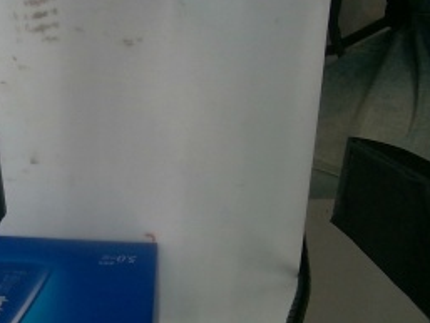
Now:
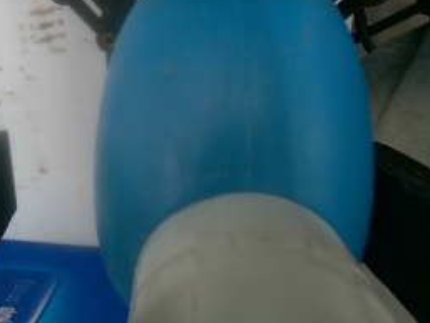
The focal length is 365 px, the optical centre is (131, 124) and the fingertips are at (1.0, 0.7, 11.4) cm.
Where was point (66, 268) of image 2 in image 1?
[57, 260]
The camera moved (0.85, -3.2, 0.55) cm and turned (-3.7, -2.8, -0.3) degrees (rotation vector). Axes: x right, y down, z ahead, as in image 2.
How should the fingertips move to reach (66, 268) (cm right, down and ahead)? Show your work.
Same point in image 1: (57, 260)
Lens distortion: small
Without the rotation = (57, 260) rotated by (3.7, 2.8, 0.3) degrees = (76, 232)
Parallax in y = 232 − 268 = -36 px
Pixels from centre = 232 − 124 = 108 px
Depth = (focal length × move down − pixels from centre × move ahead) ÷ parallax = (365 × (-3.2) − 108 × 0.55) ÷ (-36) = (-1168 − 59.4) ÷ (-36) = -1227.4 ÷ (-36) = 34.1 cm
Right of the camera = (x − centre x) × depth ÷ focal length = (66 − 131) × 34.1 ÷ 365 = -6.1 cm
Down from the camera = (y − centre y) × depth ÷ focal length = (268 − 124) × 34.1 ÷ 365 = 13.5 cm
Offset = (right, down, depth) − fingertips = (-6.1, 13.5, 34.1) − (1.0, 0.7, 11.4) = (-7.1, 12.8, 22.7) cm
Between the fingers? no
